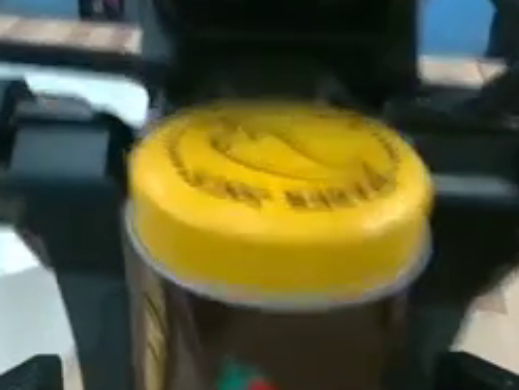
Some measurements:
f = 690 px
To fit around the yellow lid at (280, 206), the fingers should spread 4.6 centimeters.
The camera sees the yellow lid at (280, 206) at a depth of 9.7 centimeters.
